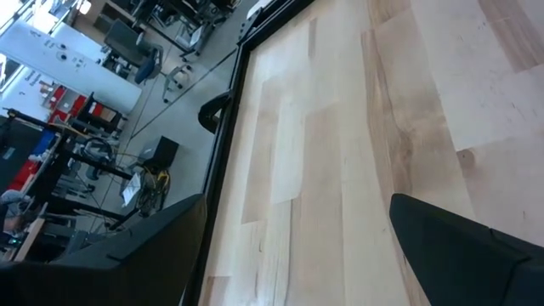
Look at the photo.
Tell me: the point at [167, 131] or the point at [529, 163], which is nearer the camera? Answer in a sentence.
The point at [529, 163] is nearer the lens.

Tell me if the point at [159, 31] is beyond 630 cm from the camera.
no

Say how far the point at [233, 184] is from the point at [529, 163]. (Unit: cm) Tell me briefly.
Best guess: 28.6 cm.

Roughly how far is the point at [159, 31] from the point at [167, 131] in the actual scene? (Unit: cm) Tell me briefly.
161.9 cm or so.

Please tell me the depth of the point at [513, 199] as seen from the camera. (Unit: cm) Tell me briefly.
Around 15.0 cm.

